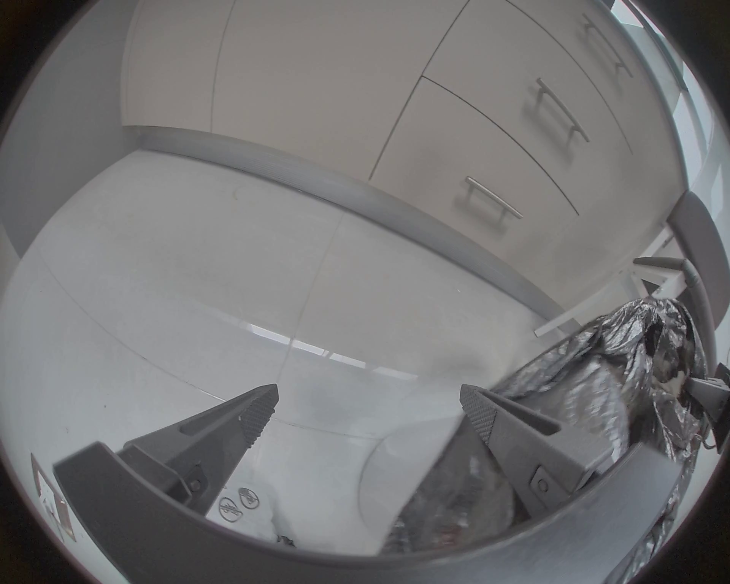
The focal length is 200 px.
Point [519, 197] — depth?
Roughly 31.7 cm from the viewpoint.

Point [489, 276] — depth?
Roughly 57.0 cm from the viewpoint.

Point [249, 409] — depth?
Roughly 6.8 cm from the viewpoint.

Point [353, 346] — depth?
Roughly 28.9 cm from the viewpoint.

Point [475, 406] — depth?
Roughly 8.0 cm from the viewpoint.

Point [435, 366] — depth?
Roughly 32.6 cm from the viewpoint.

